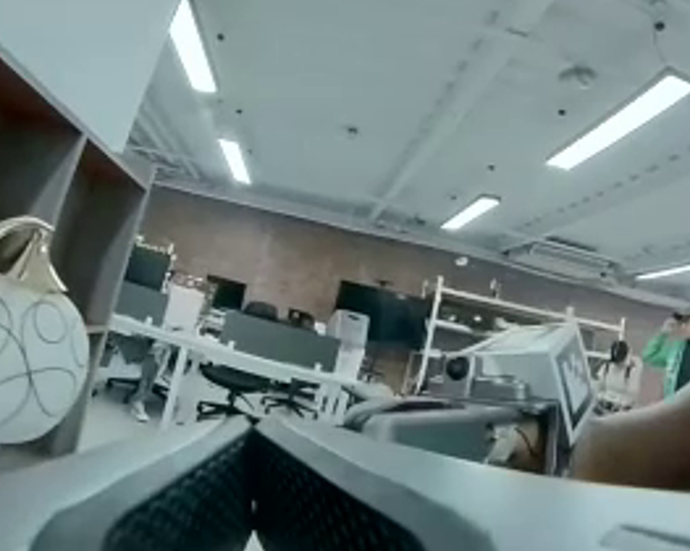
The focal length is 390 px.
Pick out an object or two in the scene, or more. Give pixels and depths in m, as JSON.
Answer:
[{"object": "lamp", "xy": [3, 360], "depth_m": 0.196}]

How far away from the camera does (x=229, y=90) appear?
129.83 inches

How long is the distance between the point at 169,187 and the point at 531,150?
412.0cm

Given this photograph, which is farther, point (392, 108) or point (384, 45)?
point (392, 108)

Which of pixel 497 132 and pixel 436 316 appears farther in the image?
pixel 436 316

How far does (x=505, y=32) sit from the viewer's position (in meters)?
1.875

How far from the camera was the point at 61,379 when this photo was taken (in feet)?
0.775

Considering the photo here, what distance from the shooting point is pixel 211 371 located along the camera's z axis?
10.665 ft

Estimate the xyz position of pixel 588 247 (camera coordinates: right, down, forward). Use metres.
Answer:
(3.548, -0.329, 5.553)

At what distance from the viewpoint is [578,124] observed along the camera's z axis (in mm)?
2884

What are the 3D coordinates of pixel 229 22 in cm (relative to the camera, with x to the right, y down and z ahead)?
(-74.8, -177.8, 235.5)

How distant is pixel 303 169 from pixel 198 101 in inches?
63.40

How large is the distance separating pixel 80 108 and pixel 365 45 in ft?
7.691

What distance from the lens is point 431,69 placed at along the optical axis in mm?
2596

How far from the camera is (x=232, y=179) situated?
4.688 meters

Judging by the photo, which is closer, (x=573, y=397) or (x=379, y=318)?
(x=573, y=397)

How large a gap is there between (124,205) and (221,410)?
10.303 feet

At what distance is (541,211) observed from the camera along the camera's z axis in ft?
15.701
